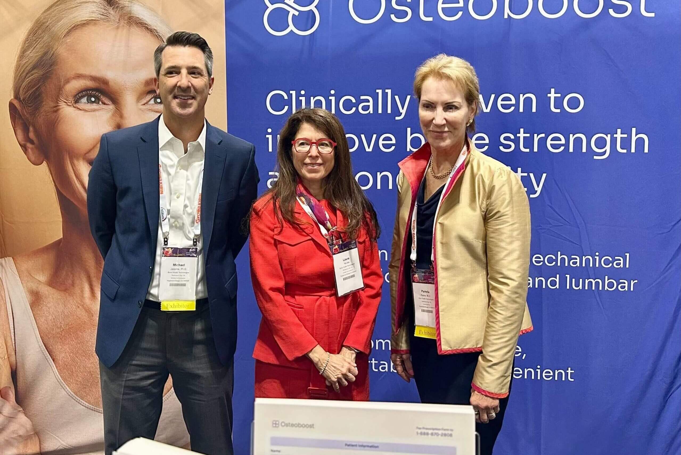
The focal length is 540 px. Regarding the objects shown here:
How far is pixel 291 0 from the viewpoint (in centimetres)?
259

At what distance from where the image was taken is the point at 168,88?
1879mm

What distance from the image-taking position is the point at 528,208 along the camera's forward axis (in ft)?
5.62

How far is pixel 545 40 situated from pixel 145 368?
2.22 meters

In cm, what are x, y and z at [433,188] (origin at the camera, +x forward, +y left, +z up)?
(181, -31, 13)

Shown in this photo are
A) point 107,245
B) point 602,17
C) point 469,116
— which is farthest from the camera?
point 602,17

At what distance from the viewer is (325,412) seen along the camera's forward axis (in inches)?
39.2

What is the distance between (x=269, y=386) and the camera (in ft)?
6.20

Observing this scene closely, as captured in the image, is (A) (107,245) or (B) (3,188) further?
(B) (3,188)

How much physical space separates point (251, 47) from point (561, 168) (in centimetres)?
159

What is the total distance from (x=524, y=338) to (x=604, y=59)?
1.37m

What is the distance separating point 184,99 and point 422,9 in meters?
1.26

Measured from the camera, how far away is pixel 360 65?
2.61 metres

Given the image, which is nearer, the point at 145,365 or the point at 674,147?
the point at 145,365

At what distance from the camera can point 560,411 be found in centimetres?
271

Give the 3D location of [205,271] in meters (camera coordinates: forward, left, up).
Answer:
(1.94, 0.48, -0.16)

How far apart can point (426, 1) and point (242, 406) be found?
222 cm

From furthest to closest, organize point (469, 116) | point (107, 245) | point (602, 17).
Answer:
point (602, 17), point (107, 245), point (469, 116)

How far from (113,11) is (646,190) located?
2.69 m

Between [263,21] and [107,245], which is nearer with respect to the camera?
[107,245]

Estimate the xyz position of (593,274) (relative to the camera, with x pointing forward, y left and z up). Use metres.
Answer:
(2.61, -1.21, -0.23)

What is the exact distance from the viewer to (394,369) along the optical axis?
8.79 ft

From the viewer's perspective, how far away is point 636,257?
2.58 metres
